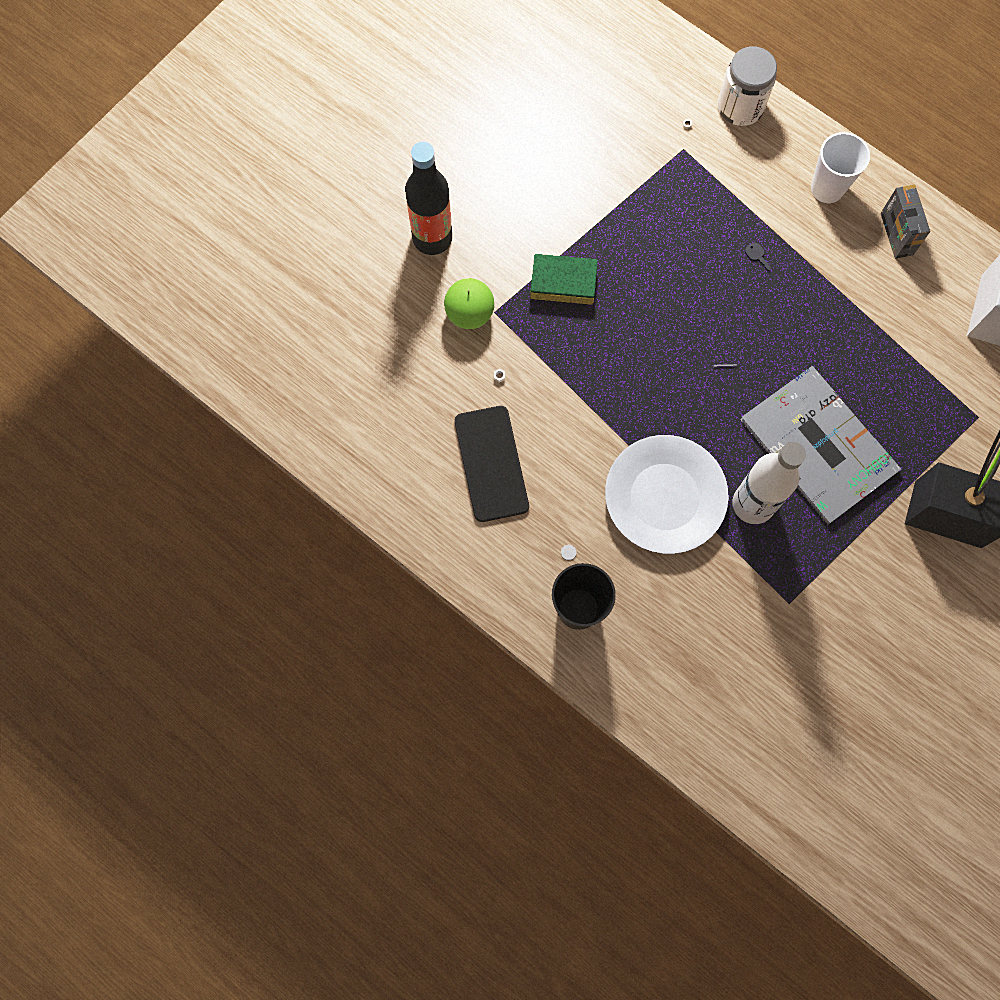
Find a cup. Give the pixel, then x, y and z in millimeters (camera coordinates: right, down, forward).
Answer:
[841, 160], at (503, -500, 1751)

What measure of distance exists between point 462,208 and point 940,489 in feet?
2.594

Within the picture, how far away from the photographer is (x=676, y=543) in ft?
5.331

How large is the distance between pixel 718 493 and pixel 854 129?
1.230m

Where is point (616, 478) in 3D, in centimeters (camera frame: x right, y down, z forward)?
(16.1, -3.0, 164.8)

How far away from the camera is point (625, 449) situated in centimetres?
165.4

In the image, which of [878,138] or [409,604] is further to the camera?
[878,138]

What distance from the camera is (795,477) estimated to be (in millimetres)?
1494

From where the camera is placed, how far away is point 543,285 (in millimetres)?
1711

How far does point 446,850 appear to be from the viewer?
6.940 feet

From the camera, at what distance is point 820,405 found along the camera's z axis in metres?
1.681

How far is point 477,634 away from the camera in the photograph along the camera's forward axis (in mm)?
2216

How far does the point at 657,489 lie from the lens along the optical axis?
165.6 centimetres

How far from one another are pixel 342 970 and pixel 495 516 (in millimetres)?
937

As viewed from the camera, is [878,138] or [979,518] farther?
[878,138]

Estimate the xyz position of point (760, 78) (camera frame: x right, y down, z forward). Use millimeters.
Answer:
(375, -607, 1715)

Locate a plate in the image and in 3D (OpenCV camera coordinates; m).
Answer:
[666, 494], at (0.232, -0.008, 1.655)

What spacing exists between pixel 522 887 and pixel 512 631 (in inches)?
27.75

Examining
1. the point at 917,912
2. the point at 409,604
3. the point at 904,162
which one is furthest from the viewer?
the point at 904,162
